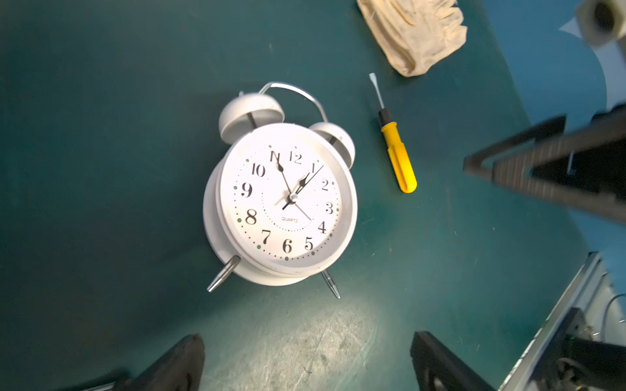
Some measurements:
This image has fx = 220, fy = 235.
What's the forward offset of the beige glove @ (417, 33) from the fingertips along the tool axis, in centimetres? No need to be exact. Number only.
33

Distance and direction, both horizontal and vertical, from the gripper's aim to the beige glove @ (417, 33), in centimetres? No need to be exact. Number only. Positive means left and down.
-16, -16

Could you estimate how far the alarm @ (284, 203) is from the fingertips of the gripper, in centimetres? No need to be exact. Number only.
8

